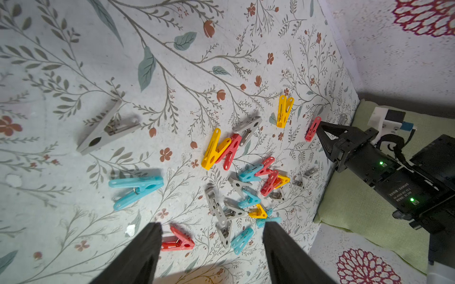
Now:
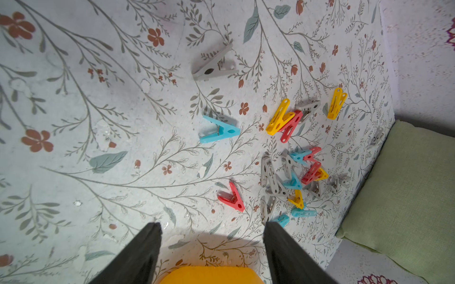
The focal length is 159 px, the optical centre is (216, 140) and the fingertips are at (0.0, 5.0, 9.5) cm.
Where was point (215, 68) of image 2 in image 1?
[102, 136]
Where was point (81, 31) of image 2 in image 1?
out of view
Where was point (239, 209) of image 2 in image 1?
[188, 248]
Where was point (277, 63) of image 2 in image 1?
[196, 96]
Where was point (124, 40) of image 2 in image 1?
out of view
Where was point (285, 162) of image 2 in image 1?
[233, 186]
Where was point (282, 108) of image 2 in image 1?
[214, 139]
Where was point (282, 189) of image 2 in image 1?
[236, 211]
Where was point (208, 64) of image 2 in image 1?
[94, 131]
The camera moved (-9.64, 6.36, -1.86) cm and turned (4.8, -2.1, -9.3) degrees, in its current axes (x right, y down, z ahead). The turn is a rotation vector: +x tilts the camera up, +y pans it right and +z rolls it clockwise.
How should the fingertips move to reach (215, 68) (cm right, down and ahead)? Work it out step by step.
Match in image 1: (102, 136)
Lens distortion: small
Corrected for the turn = (102, 136) rotated by (-4.8, 2.1, 9.3) degrees = (112, 132)
Disparity in x = 112 - 215 = -103 px
Pixels from centre = 112 - 216 = -104 px
Depth = (focal length * move right - pixels from centre * move ahead) / disparity = (159 * (-9.64) - (-104) * (-1.86)) / (-103) = (-1532.76 - 193.44) / (-103) = -1726.2 / (-103) = 16.8 cm
Right of the camera: about -0.1 cm
Down from the camera: about -7.1 cm
From the fingertips = (right, down, depth) - fingertips = (-0.1, -7.1, 16.8) - (0.0, 5.0, 9.5) = (-0.1, -12.1, 7.3) cm
Is that point where the fingertips would close? no
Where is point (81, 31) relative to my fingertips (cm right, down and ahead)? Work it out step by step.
Match in image 1: out of view, so can't triangulate
Depth by eye: about 11.7 cm
Right of the camera: about -9.9 cm
Down from the camera: about -7.6 cm
From the fingertips = (right, down, depth) - fingertips = (-9.9, -7.6, 11.7) - (0.0, 5.0, 9.5) = (-9.9, -12.6, 2.2) cm
Is that point where the fingertips would close? no
